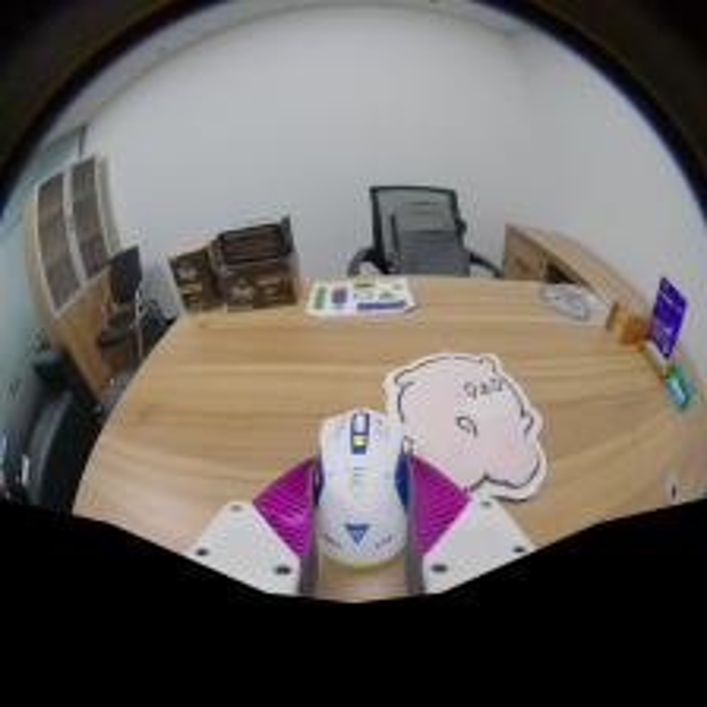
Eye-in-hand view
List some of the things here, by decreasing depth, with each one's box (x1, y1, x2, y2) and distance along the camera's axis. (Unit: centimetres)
- black office chair: [347, 186, 502, 278]; 107.4 cm
- wooden cabinet: [502, 224, 650, 312]; 98.5 cm
- white sticker sheet: [306, 278, 413, 316]; 54.5 cm
- brown cardboard box: [218, 246, 300, 312]; 50.2 cm
- brown cardboard box: [167, 240, 221, 312]; 48.4 cm
- pink pig mouse pad: [385, 354, 546, 499]; 29.5 cm

